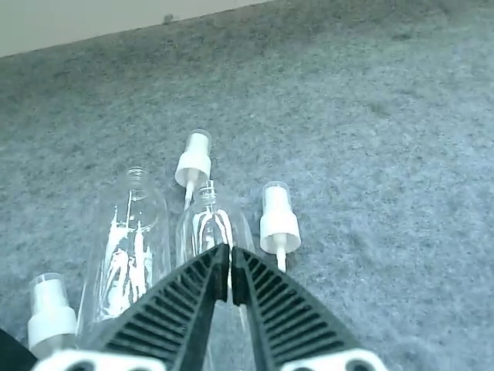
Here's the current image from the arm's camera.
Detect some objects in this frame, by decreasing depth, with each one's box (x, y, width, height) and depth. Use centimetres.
- white spray nozzle: [175, 130, 36, 79]; 22.6 cm
- white spray nozzle: [260, 182, 41, 90]; 18.9 cm
- clear plastic bottle: [176, 180, 79, 191]; 18.3 cm
- white spray nozzle: [28, 273, 48, 86]; 17.2 cm

